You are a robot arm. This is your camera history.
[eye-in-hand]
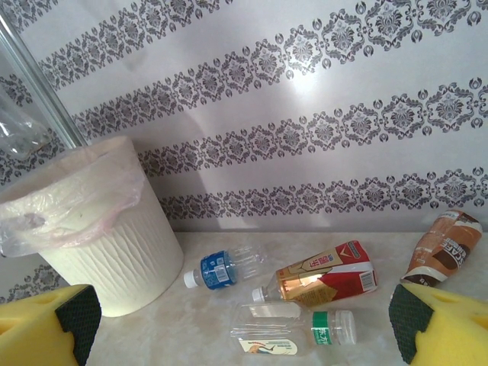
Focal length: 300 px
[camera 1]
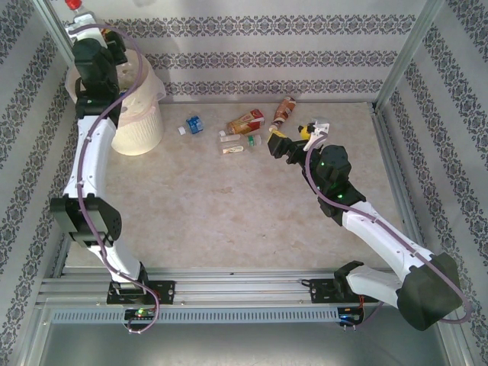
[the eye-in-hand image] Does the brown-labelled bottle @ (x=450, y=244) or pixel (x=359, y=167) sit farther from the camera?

pixel (x=359, y=167)

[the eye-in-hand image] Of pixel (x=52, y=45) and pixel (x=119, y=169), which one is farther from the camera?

pixel (x=52, y=45)

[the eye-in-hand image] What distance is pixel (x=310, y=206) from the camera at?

60.2 centimetres

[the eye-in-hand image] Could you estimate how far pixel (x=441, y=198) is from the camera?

48.4 centimetres

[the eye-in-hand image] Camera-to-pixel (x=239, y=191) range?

66.2 centimetres

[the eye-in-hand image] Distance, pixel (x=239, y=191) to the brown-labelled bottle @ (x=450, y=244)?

39.6 centimetres

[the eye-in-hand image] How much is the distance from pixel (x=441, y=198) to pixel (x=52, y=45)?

83.0 centimetres

